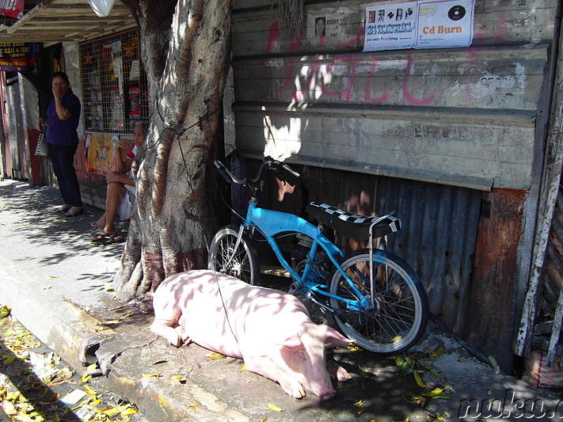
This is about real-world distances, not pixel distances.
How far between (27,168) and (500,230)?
407 inches

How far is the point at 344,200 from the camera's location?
4622mm

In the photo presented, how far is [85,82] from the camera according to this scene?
9.17 metres

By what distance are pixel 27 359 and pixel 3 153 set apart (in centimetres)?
949

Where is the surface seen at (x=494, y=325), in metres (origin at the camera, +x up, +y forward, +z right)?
(-0.85, 3.70, 1.58)

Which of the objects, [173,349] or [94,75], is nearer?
[173,349]

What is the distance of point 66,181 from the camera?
7.86 m

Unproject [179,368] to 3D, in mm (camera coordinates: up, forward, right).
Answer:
(-1141, 3616, -739)

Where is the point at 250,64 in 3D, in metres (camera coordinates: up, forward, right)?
(1.51, 5.13, -0.32)

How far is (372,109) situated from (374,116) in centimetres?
7

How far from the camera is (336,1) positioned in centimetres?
433

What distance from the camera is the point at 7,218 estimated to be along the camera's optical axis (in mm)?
8025

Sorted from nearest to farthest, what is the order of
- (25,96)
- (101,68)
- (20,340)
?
(20,340)
(101,68)
(25,96)

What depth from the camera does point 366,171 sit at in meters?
4.22

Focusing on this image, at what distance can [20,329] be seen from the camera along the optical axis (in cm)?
485

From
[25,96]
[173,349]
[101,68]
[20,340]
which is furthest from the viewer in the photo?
[25,96]

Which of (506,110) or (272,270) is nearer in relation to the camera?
(506,110)

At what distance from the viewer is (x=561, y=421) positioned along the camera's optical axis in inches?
120

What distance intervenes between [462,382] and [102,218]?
5.42 m

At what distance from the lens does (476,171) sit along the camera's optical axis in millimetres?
3592

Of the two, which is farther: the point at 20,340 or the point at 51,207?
the point at 51,207

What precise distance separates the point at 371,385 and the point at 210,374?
3.70ft

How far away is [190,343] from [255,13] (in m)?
3.22
